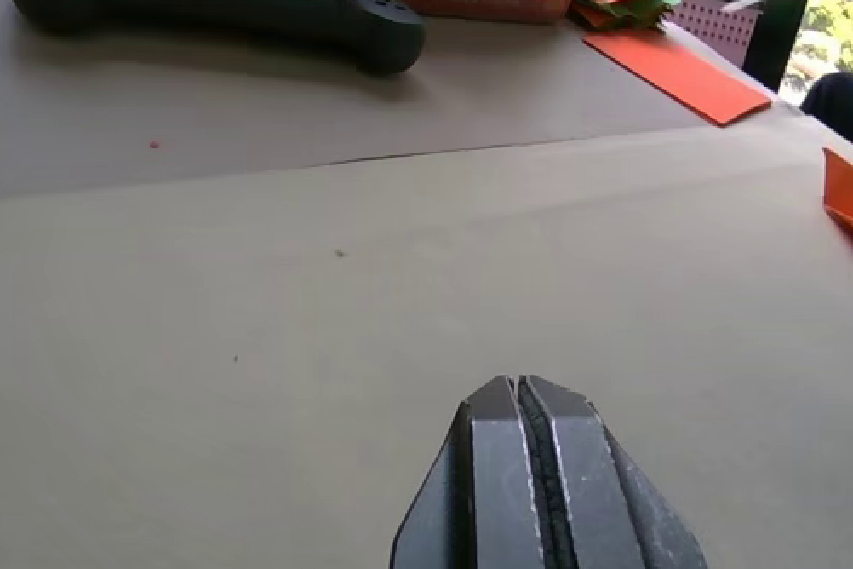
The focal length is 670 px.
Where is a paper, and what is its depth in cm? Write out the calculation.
Position in the image: (663, 62)
Endpoints: (611, 32), (747, 113)
Size in pixels = sqrt((747 - 611)^2 + (113 - 32)^2) = 158 px
Actual size ≈ 14.6 cm
Distance from the camera = focal length * actual size / size in pixels = 670 * 14.6 / 158 = 61.9 cm
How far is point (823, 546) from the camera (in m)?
0.240
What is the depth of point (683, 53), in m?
0.652
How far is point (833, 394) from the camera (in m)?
0.315
